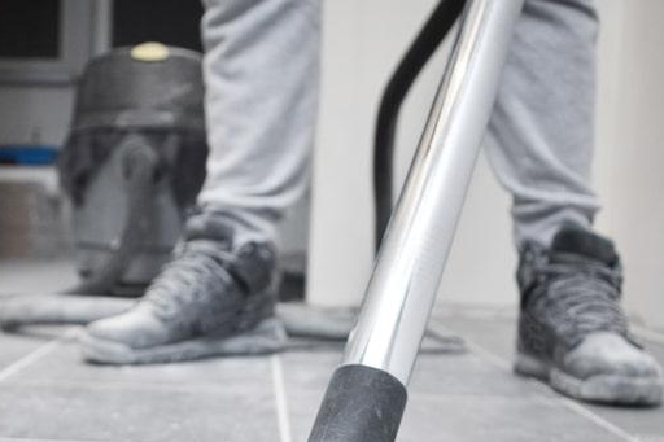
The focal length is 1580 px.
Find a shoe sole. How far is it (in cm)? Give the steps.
Position in the image: (187, 348)
Endpoints: (83, 353), (285, 340)
Size in the image = √((285 − 83)² + (353 − 340)²) = 202 px
True size ≈ 24.6 cm
Depth = focal length × true size / size in the image = 1580 × 24.6 / 202 = 192.4 cm
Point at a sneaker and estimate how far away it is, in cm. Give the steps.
Position in the image: (197, 303)
Endpoints: (86, 358), (275, 267)
Size in the image = √((275 − 86)² + (358 − 267)²) = 210 px
True size ≈ 25.8 cm
Depth = focal length × true size / size in the image = 1580 × 25.8 / 210 = 194.1 cm
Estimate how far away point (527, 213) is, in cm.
191.0
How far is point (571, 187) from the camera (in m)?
1.889
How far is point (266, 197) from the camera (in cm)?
198.2
